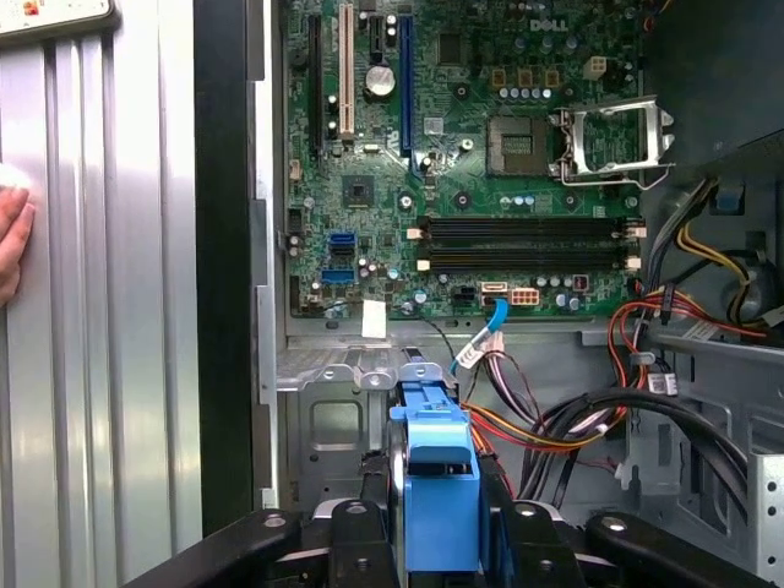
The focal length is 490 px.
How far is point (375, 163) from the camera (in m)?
0.329
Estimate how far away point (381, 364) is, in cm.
21.4
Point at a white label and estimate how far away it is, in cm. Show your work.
Location: (374, 311)
Edge pixels: (373, 337), (375, 301)
Size in the image = sqrt((375 - 373)^2 + (337 - 301)^2) = 36 px
Actual size ≈ 2.2 cm
Distance = focal length * actual size / size in the image = 490 * 2.2 / 36 = 29.9 cm
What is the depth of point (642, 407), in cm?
27.3
